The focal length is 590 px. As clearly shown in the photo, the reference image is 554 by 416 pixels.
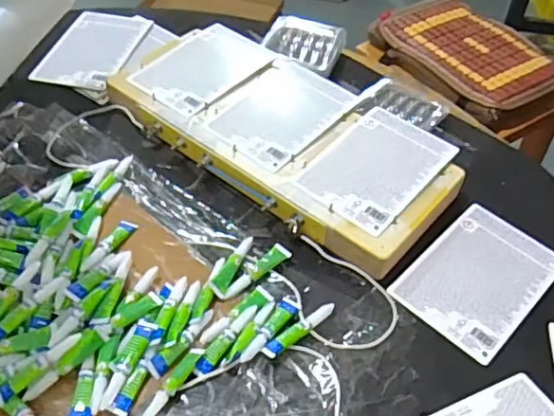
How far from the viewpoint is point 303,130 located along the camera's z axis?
0.682 m

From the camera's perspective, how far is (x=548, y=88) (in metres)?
1.042

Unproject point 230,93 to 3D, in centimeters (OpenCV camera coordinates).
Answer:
(-5.8, -14.2, 72.7)

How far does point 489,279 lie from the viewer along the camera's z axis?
601 millimetres

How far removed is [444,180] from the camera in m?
0.640

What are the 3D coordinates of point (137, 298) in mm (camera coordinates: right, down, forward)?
(-131, 86, 551)

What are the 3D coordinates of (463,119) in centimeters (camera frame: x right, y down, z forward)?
(24.3, -11.5, 76.8)

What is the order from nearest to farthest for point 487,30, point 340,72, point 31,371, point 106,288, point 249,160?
point 31,371
point 106,288
point 249,160
point 340,72
point 487,30

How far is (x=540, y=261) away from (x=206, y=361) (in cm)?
35.9

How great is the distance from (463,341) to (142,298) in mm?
304

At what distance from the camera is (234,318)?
0.548m

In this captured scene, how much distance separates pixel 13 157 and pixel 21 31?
0.152m

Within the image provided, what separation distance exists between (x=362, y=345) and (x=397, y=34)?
799mm

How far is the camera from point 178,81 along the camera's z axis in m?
0.738

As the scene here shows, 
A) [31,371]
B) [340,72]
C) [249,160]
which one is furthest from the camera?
[340,72]

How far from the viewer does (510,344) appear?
55.2 centimetres

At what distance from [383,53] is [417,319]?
2.392ft

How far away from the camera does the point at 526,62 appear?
1.090 metres

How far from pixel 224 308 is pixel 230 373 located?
0.067m

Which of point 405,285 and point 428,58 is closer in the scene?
point 405,285

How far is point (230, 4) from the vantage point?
226.3 centimetres

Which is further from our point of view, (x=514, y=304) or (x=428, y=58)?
(x=428, y=58)
